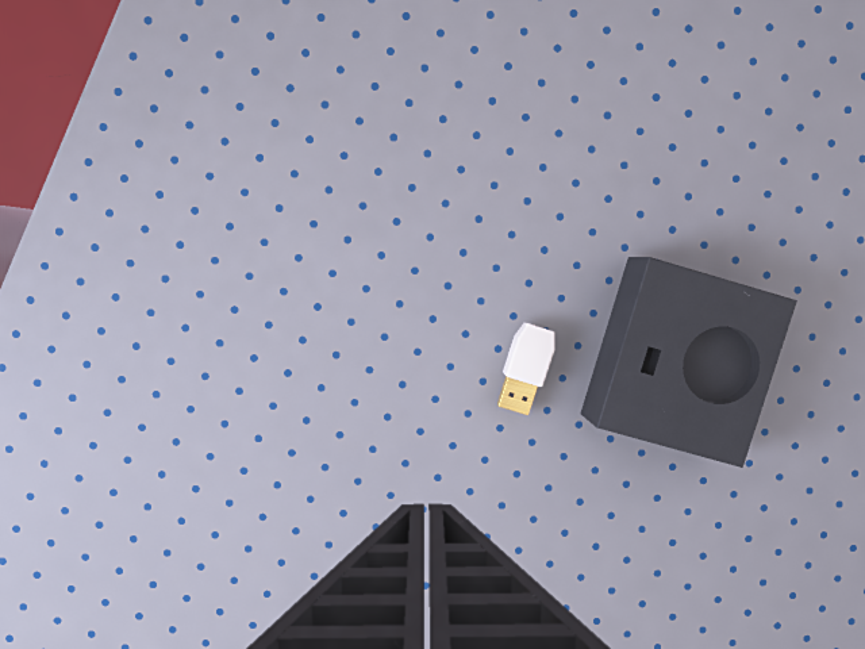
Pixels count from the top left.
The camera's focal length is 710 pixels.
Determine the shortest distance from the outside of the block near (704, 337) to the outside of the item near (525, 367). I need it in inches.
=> 0.7 inches
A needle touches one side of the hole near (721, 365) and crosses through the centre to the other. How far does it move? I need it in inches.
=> 1.1 inches
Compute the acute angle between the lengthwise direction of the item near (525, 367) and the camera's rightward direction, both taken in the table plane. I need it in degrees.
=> 73 deg
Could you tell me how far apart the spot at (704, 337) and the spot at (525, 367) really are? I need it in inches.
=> 2.6 inches
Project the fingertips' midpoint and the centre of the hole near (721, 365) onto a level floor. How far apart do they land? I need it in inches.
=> 4.3 inches
